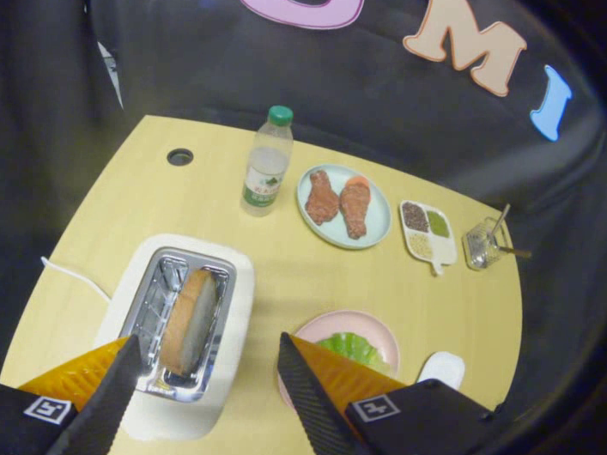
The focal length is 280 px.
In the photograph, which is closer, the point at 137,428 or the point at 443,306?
the point at 137,428

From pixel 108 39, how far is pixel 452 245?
1045 mm

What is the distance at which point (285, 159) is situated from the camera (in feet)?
1.338

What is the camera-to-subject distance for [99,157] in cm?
63.4

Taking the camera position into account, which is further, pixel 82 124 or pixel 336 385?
pixel 82 124

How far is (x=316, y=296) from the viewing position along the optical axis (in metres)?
0.467

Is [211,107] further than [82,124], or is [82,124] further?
[211,107]

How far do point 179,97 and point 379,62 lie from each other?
0.557 metres

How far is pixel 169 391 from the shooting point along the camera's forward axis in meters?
0.168

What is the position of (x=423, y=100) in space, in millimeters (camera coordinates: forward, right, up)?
(636, 353, 377)

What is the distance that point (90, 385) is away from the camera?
66 mm

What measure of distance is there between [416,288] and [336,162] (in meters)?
0.391

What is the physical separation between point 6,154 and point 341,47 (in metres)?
0.808

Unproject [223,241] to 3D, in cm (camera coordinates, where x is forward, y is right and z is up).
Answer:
(47.1, -13.7, -2.8)

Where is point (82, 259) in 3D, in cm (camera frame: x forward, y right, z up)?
(36.0, -36.1, -6.3)

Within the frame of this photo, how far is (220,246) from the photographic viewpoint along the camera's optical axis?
278 mm

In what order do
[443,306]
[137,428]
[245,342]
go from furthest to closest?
[443,306]
[245,342]
[137,428]

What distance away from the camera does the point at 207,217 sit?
0.491 metres

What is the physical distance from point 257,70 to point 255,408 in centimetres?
80.3

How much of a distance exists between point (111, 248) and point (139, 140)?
341mm

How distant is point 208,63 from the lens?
0.573 metres

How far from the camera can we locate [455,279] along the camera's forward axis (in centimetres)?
59.8

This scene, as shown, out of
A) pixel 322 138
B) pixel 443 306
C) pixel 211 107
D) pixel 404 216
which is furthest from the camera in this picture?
pixel 322 138
